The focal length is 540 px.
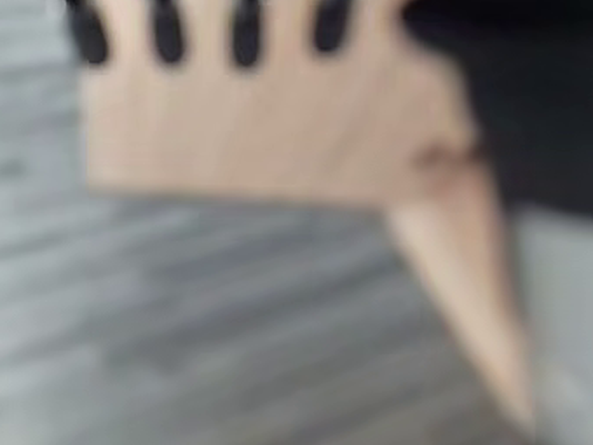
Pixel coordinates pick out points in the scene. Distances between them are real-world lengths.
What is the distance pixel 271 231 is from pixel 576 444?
0.445 meters

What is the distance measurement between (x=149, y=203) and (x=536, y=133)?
50.4 cm

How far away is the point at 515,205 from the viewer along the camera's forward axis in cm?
13.0

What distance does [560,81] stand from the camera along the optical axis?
102 millimetres

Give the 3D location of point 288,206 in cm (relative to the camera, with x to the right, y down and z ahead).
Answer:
(-1.0, -1.7, 62.5)

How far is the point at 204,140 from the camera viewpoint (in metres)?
0.497

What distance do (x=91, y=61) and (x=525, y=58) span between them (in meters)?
0.101

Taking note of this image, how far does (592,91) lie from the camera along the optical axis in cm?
10.0

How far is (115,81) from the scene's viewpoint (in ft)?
1.378

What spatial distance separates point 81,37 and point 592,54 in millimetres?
109

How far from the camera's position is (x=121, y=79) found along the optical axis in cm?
41.9

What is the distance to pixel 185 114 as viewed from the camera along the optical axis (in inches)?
18.27

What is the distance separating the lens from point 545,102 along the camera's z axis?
107 millimetres

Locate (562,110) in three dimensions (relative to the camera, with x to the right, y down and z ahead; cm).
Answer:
(4.6, -1.9, 10.5)

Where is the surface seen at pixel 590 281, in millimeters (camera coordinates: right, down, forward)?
(63, 13, 131)

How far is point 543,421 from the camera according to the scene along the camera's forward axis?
0.176 metres
